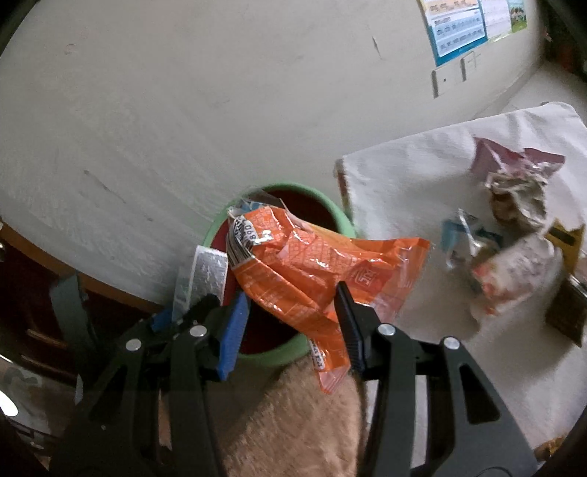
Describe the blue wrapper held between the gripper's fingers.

The wrapper held by the gripper is orange, not blue.

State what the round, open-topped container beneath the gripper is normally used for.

It looks like a bin or bucket, which is normally used for holding rubbish or other items.

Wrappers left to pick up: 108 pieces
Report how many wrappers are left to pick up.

There are 108 pieces left to pick up.

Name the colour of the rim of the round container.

The rim of the round container is green.

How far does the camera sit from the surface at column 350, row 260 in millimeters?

124 millimetres.

